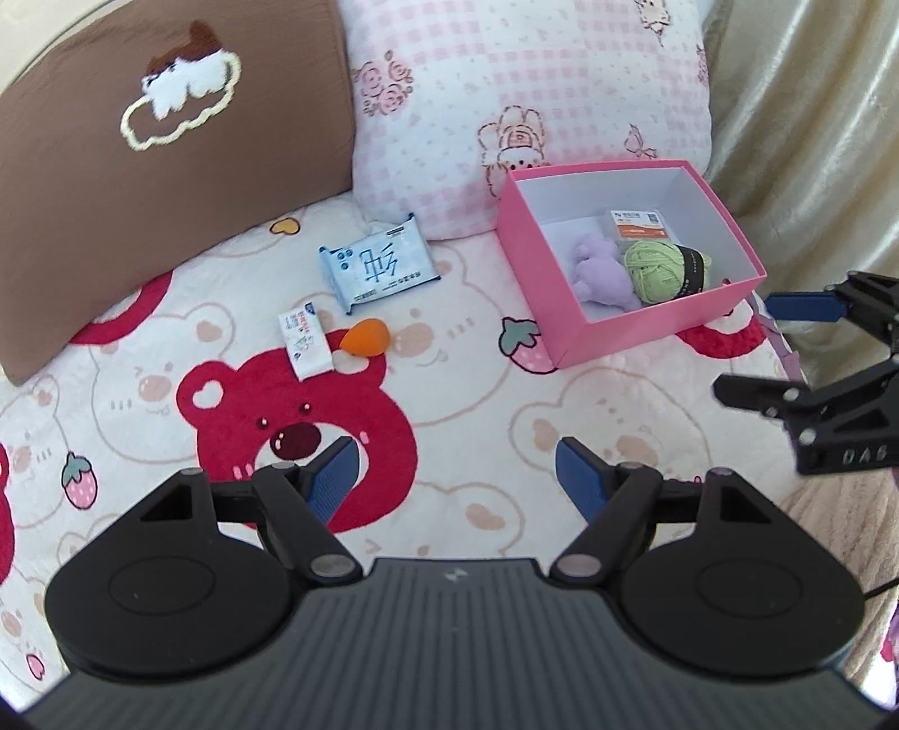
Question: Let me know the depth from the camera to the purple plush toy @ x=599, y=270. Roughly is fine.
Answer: 18 in

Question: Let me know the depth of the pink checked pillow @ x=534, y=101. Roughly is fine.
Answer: 18 in

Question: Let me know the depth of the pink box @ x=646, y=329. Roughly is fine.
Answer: 17 in

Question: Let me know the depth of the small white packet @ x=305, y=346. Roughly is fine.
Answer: 17 in

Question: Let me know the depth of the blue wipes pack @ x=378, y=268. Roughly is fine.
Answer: 18 in

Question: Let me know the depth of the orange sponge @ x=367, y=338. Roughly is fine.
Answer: 17 in

